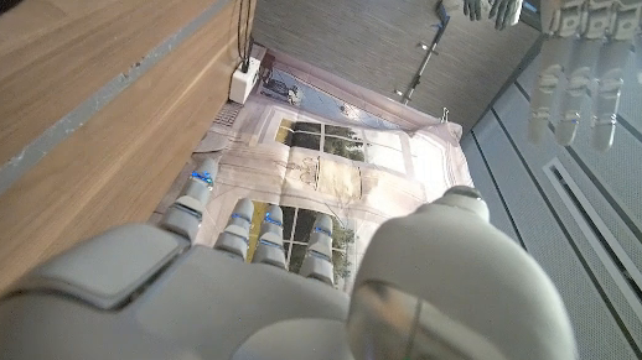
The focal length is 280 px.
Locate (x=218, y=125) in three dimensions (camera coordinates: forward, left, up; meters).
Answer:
(0.713, 0.267, 0.129)

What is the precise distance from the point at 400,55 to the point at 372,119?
982mm

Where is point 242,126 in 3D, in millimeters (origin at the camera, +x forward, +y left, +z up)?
(731, 210, 129)

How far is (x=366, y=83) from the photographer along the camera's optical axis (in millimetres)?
1882

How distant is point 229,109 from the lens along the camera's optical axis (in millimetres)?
778

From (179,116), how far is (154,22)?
0.178m

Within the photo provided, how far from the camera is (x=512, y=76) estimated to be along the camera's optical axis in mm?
1864

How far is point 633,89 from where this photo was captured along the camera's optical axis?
1.275 meters

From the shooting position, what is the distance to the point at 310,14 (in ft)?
5.531

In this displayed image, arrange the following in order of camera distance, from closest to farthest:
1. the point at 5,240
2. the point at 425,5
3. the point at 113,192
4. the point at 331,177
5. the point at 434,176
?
the point at 5,240
the point at 113,192
the point at 331,177
the point at 434,176
the point at 425,5

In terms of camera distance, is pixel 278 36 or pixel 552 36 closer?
pixel 552 36

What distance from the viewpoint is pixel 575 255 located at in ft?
4.100

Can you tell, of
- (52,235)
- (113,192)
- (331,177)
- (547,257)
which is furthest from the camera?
(547,257)

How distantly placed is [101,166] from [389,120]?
3.034 feet

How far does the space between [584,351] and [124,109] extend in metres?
1.633

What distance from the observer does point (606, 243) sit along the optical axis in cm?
117.2

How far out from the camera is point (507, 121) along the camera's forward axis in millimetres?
1833

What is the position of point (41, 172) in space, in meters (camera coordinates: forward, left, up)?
(0.228, 0.244, 0.006)

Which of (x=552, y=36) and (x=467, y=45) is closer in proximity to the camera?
(x=552, y=36)

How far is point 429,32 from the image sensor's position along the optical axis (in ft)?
5.705

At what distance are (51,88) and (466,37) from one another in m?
1.994

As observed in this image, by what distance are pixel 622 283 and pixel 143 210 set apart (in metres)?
1.599

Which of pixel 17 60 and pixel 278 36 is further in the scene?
pixel 278 36
